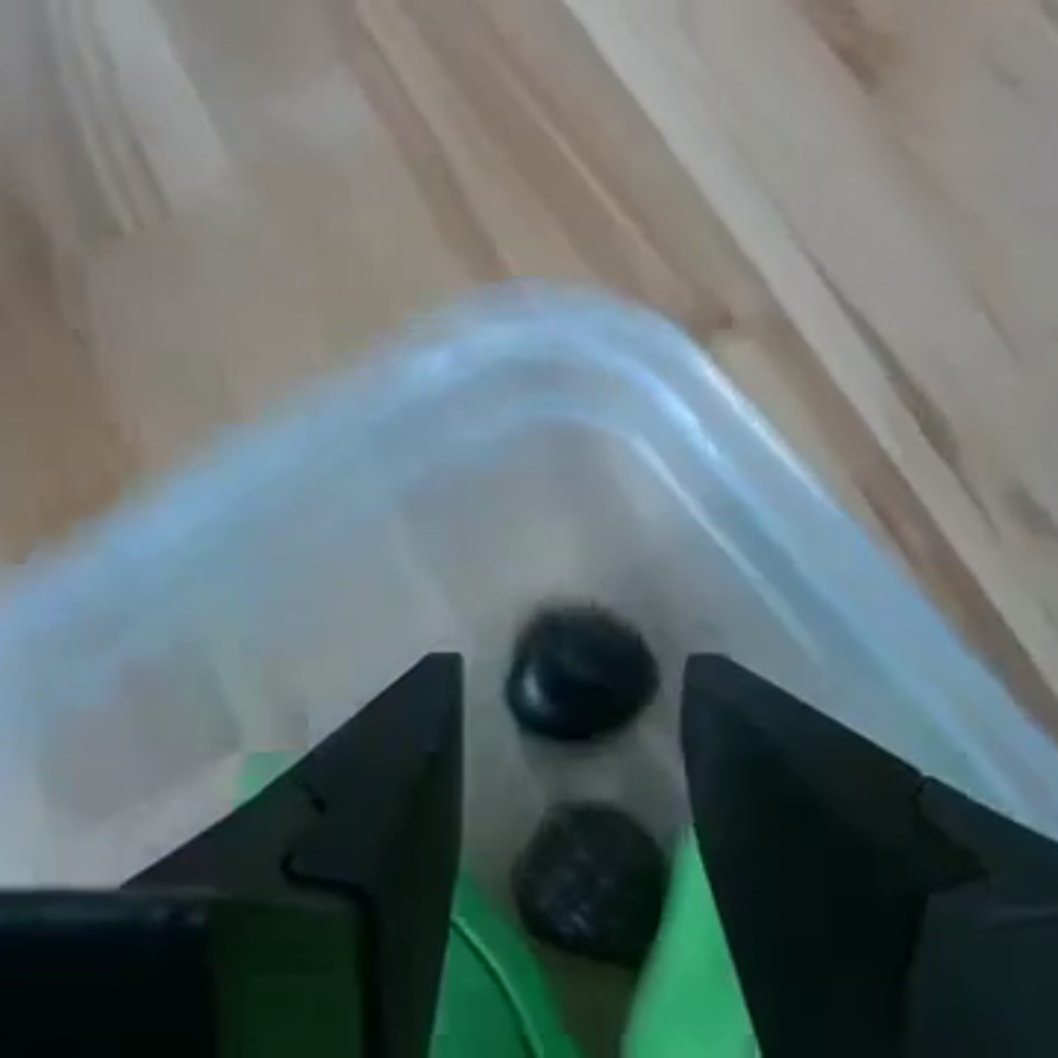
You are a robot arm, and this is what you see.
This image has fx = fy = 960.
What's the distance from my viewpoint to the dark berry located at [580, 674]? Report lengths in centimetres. approximately 16.3 centimetres
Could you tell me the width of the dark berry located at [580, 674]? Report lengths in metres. approximately 0.026 metres
